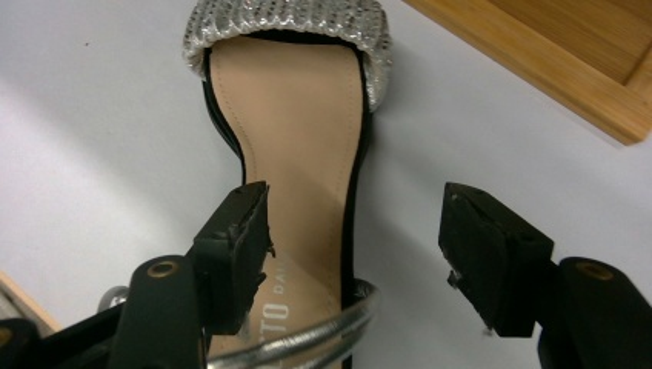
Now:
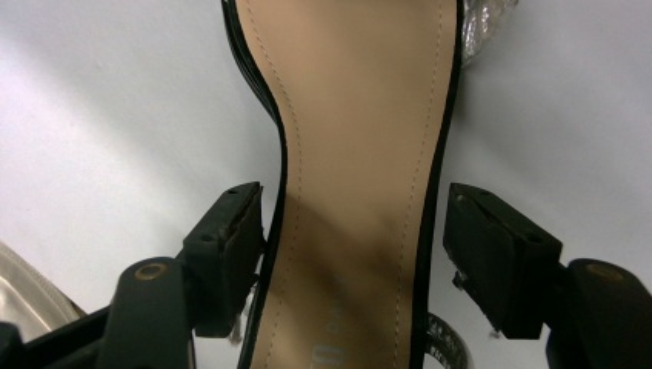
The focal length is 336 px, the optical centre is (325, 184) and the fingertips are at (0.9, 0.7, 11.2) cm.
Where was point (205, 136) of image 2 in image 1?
[187, 177]
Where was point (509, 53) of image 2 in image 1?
[408, 102]
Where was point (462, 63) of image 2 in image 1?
[370, 109]
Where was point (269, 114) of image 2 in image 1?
[234, 152]
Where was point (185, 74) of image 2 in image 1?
[174, 134]
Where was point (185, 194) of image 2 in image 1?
[170, 224]
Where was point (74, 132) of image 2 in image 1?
[84, 181]
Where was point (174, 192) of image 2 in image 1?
[161, 223]
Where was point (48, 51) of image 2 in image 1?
[73, 124]
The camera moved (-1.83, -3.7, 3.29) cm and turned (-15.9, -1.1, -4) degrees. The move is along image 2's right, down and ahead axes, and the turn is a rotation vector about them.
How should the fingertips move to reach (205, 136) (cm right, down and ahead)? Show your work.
Match in image 1: (187, 177)
Lens distortion: small
Corrected for the turn = (187, 177) rotated by (15.9, 1.1, 4) degrees = (192, 71)
Disparity in y = 71 - 136 = -65 px
Pixels from centre = 71 - 184 = -113 px
Depth = (focal length * move down - pixels from centre * move ahead) / disparity = (336 * (-3.7) - (-113) * 3.29) / (-65) = (-1243.2 - (-371.77)) / (-65) = -871.43 / (-65) = 13.4 cm
Right of the camera = (x - centre x) * depth / focal length = (205 - 325) * 13.4 / 336 = -4.8 cm
Down from the camera = (y - centre y) * depth / focal length = (136 - 184) * 13.4 / 336 = -1.9 cm
Offset = (right, down, depth) - fingertips = (-4.8, -1.9, 13.4) - (0.9, 0.7, 11.2) = (-5.7, -2.6, 2.2) cm
Would the fingertips close on that exact spot? no
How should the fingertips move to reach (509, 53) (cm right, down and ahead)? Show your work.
Match in image 1: (408, 102)
Lens distortion: small
Corrected for the turn = (408, 102) rotated by (15.9, 1.1, 4) degrees = (435, 0)
Disparity in x = 435 - 509 = -74 px
Pixels from centre = 435 - 325 = 110 px
Depth = (focal length * move right - pixels from centre * move ahead) / disparity = (336 * (-1.83) - 110 * 3.29) / (-74) = (-614.88 - 361.9) / (-74) = -976.78 / (-74) = 13.2 cm
Right of the camera = (x - centre x) * depth / focal length = (509 - 325) * 13.2 / 336 = 7.2 cm
Down from the camera = (y - centre y) * depth / focal length = (53 - 184) * 13.2 / 336 = -5.1 cm
Offset = (right, down, depth) - fingertips = (7.2, -5.1, 13.2) - (0.9, 0.7, 11.2) = (6.3, -5.8, 2.0) cm
Would the fingertips close on that exact spot? no
